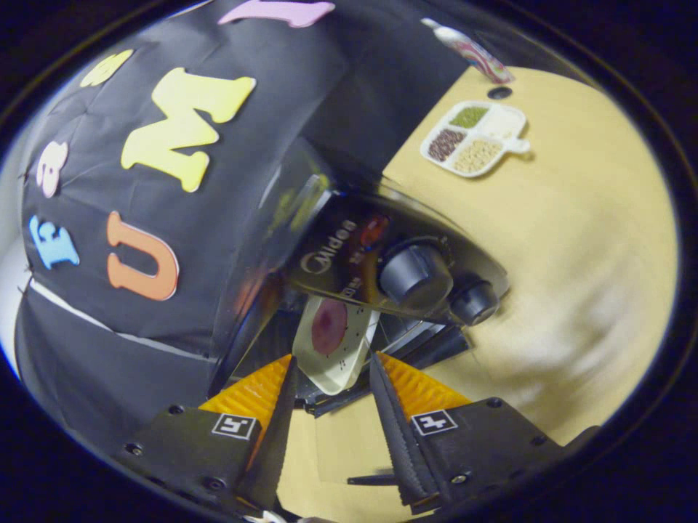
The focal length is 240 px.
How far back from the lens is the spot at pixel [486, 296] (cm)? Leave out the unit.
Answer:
13.2
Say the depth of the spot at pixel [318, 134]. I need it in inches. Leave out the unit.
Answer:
16.7
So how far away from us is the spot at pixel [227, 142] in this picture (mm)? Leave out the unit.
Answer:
432
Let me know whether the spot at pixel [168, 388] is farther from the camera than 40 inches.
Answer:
No.
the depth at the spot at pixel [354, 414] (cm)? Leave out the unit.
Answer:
26.3
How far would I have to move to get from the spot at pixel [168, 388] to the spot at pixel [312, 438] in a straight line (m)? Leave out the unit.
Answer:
0.606
